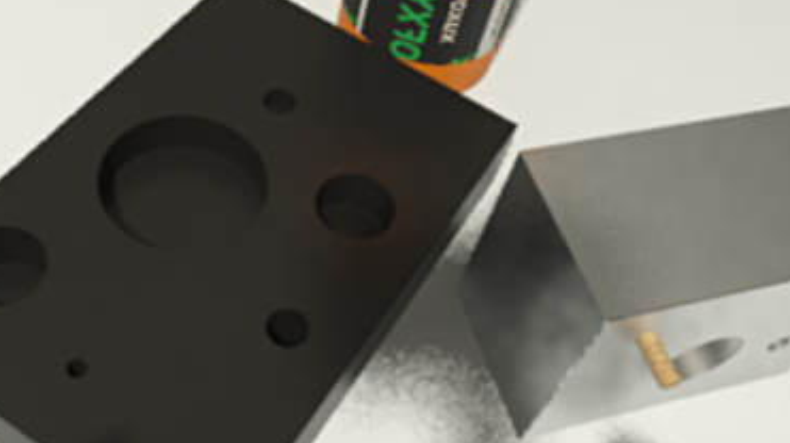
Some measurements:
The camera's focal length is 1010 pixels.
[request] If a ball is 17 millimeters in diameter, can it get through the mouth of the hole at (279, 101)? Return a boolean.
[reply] False
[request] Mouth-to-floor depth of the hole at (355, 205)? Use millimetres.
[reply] 13
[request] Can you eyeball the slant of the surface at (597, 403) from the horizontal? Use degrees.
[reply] 90
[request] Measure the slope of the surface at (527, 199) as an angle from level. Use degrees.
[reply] 90
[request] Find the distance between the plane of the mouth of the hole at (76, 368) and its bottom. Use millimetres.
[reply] 6
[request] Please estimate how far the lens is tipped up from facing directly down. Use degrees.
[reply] 36
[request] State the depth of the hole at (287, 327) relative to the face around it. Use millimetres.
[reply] 15
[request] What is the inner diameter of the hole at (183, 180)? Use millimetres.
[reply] 41
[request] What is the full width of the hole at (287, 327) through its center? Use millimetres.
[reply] 10
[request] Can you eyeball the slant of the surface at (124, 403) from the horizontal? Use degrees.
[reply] 0
